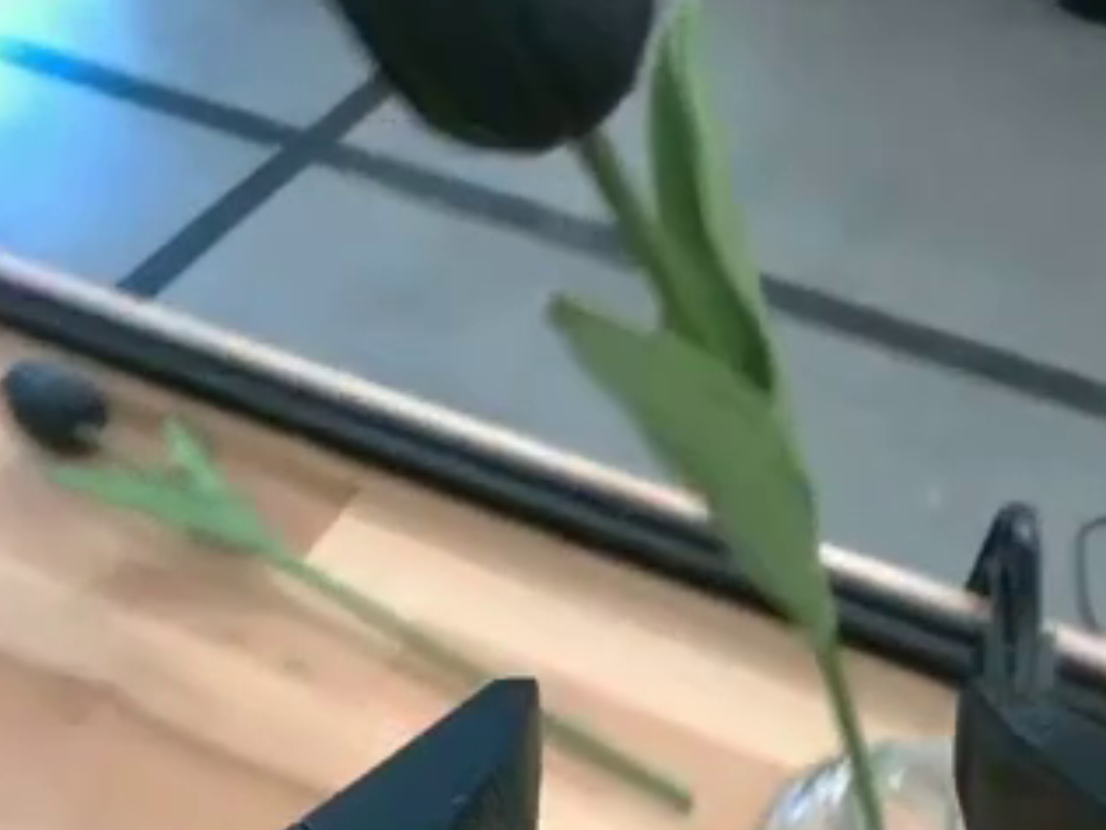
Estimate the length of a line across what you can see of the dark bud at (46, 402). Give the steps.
Actual span ~ 4.4 cm
Endpoints: (1, 380), (98, 429)
Span in the image = sqrt((98 - 1)**2 + (429 - 380)**2) = 109 px
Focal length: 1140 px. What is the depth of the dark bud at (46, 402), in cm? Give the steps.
Distance from the camera = focal length * actual span / span in the image = 1140 * 4.4 / 109 = 46.0 cm
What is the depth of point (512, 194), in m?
1.935
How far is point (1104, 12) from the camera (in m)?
2.258
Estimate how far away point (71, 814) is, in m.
0.376
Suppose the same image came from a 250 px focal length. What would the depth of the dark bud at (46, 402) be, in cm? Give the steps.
Distance from the camera = focal length * actual span / span in the image = 250 * 4.4 / 109 = 10.1 cm
